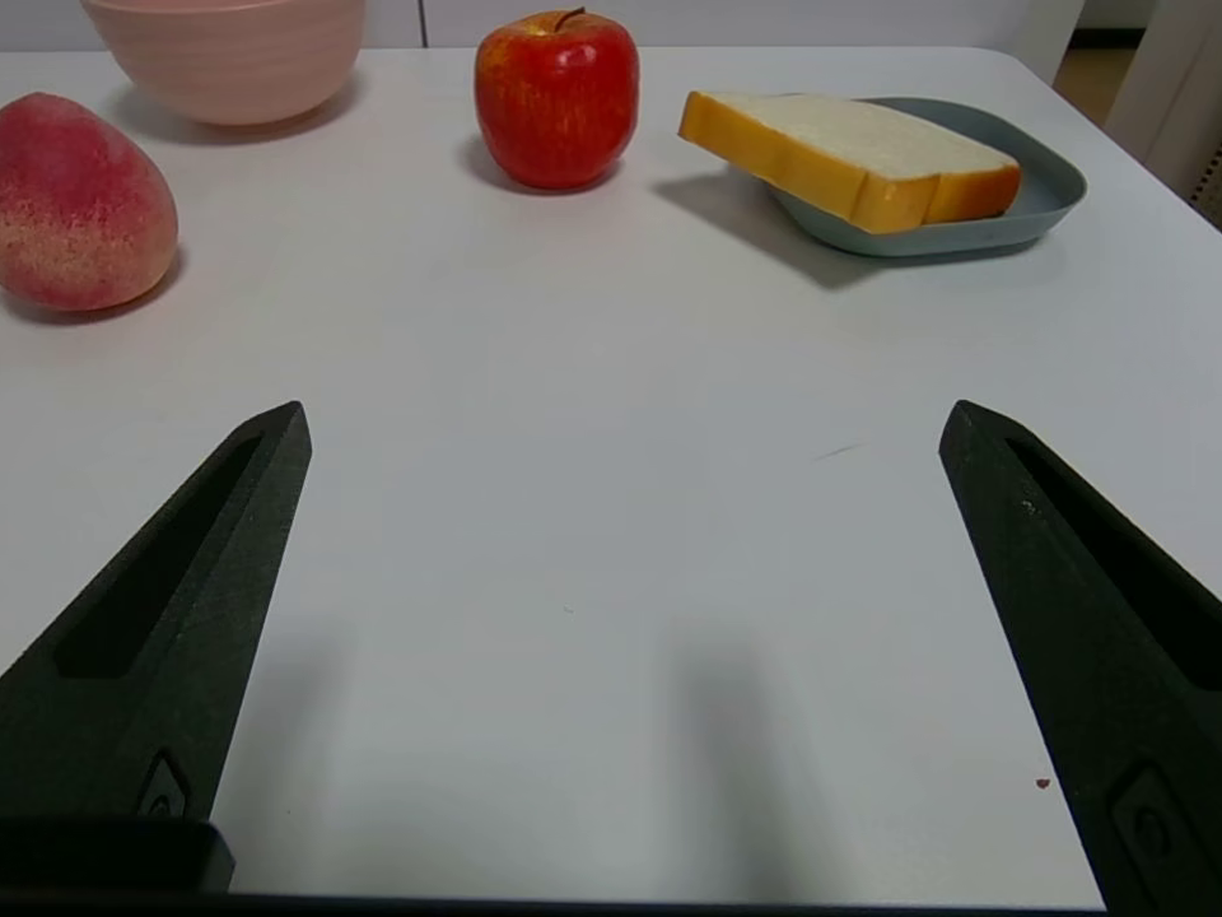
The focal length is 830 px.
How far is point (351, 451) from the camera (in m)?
0.272
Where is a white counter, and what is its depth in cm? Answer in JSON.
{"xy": [545, 534], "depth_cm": 24.4}
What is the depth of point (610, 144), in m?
0.382
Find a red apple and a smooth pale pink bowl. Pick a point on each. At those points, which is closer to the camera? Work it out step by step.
Red apple: at (558, 97), depth ~ 36.3 cm
Smooth pale pink bowl: at (225, 57), depth ~ 41.2 cm
Compare the depths: 36.3 < 41.2
Closer: red apple
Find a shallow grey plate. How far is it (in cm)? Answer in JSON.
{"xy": [1041, 203], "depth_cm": 36.0}
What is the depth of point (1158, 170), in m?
1.225
